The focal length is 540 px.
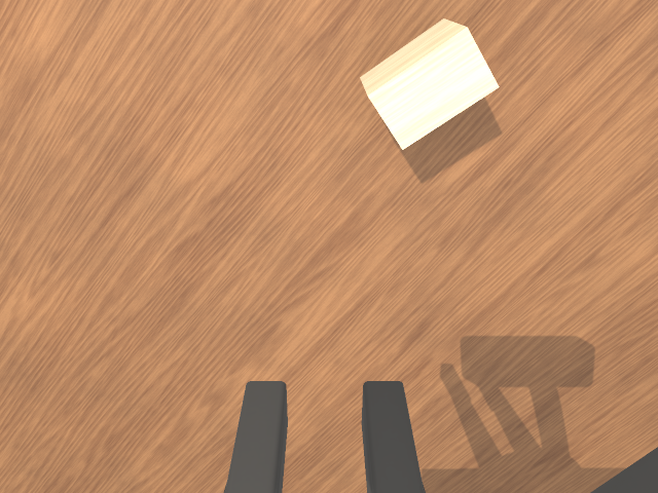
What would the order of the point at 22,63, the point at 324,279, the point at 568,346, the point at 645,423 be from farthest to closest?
the point at 645,423
the point at 568,346
the point at 324,279
the point at 22,63

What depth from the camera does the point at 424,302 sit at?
322 millimetres

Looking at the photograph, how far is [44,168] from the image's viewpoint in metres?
0.280

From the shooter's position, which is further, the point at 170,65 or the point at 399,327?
the point at 399,327

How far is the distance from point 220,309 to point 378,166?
0.125 m

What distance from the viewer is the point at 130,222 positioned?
0.966 feet

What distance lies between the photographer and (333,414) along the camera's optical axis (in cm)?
36.0

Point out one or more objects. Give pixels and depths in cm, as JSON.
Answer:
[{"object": "block", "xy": [429, 81], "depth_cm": 22.2}]

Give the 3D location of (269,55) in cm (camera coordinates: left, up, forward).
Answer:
(2.8, 9.0, 25.8)

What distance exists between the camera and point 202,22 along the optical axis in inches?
9.85

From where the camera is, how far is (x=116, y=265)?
1.005ft

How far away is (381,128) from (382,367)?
152 millimetres

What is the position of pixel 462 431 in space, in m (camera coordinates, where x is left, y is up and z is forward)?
(-0.090, -0.126, 0.370)

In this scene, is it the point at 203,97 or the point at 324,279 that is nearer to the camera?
the point at 203,97

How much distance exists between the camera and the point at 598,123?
0.276m

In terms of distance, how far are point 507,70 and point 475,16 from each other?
0.030 m

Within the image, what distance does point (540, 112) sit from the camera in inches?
10.73
